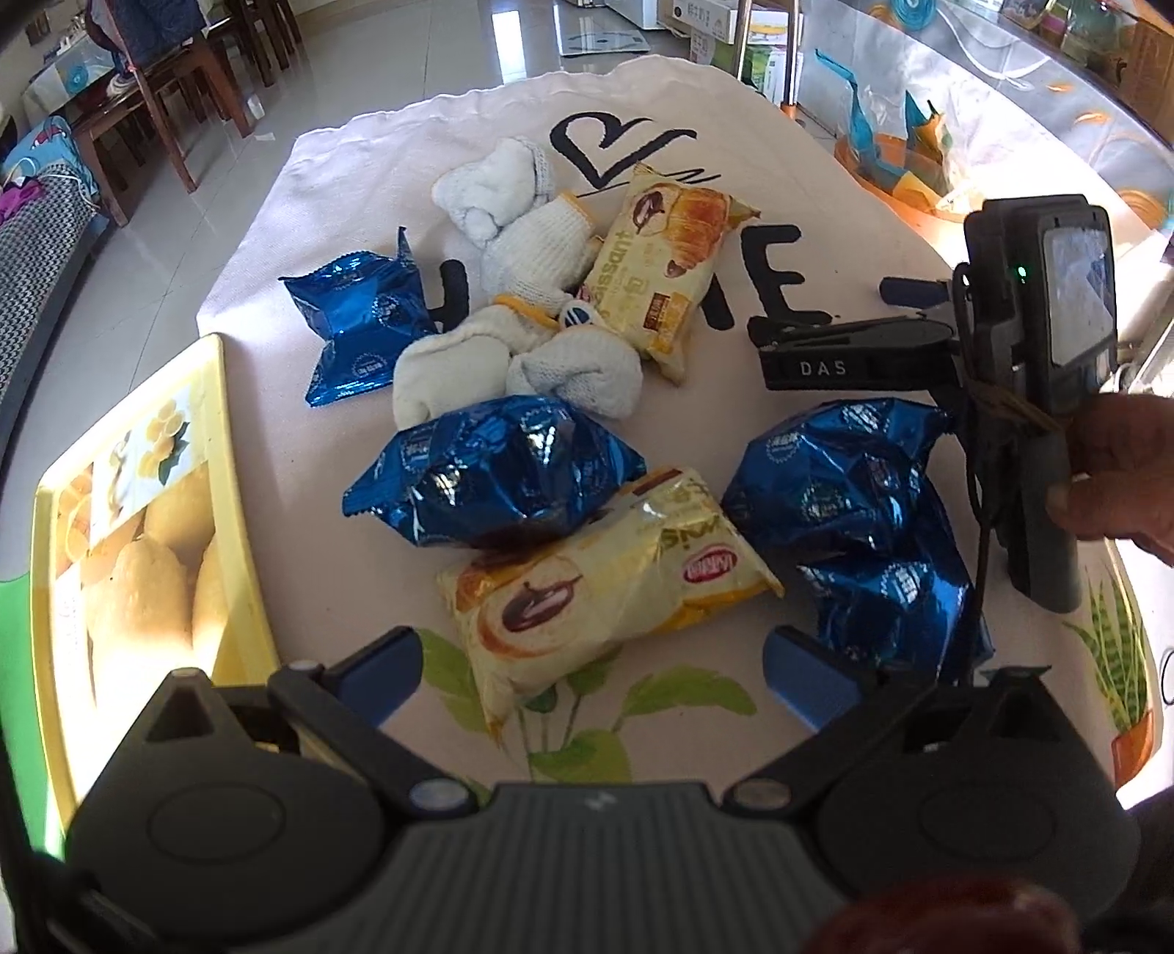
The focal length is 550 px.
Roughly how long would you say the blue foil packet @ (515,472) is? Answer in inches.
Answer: 4.0 in
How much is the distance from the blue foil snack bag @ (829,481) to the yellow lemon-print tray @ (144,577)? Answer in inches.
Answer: 13.9 in
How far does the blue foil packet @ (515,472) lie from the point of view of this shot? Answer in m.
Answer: 0.171 m
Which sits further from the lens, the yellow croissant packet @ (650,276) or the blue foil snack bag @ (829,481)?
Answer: The yellow croissant packet
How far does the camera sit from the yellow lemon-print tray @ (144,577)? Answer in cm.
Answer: 23.6 cm
